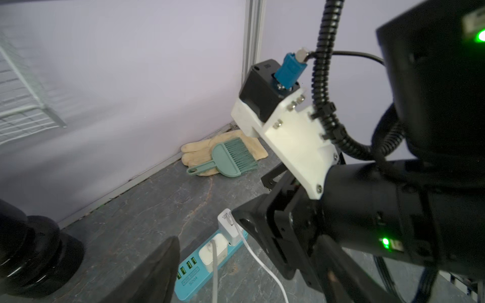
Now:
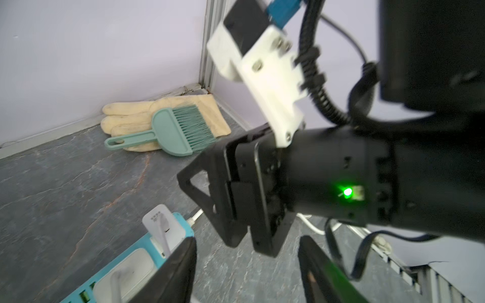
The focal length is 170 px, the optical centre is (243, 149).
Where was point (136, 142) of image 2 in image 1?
[204, 169]
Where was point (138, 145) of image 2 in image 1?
[205, 171]
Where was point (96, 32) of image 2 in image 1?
[179, 103]
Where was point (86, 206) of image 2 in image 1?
[180, 213]
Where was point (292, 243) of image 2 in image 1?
hidden
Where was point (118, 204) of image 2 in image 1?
[197, 212]
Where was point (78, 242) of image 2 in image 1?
[178, 235]
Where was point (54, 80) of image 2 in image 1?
[157, 136]
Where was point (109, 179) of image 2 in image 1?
[190, 195]
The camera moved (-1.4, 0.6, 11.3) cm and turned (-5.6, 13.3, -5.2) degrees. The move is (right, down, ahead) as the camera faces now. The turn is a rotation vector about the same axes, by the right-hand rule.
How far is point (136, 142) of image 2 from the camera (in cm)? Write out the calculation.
In image 1: (204, 169)
Lens distortion: small
With the camera's turn undone = (204, 169) rotated by (5.6, -13.3, 5.2) degrees = (159, 147)
Disparity in x = 159 − 136 = 23 px
Pixels from centre = 159 − 243 = -84 px
Depth = (focal length × move right − pixels from centre × move ahead) ÷ disparity = (170 × (-1.4) − (-84) × 11.3) ÷ 23 = (-238 − (-949.2)) ÷ 23 = 711.2 ÷ 23 = 30.9 cm
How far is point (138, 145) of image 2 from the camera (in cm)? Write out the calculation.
In image 1: (205, 171)
Lens distortion: small
With the camera's turn undone = (205, 171) rotated by (5.6, -13.3, 5.2) degrees = (160, 150)
Disparity in x = 160 − 138 = 22 px
Pixels from centre = 160 − 243 = -83 px
Depth = (focal length × move right − pixels from centre × move ahead) ÷ disparity = (170 × (-1.4) − (-83) × 11.3) ÷ 22 = (-238 − (-937.9)) ÷ 22 = 699.9 ÷ 22 = 31.8 cm
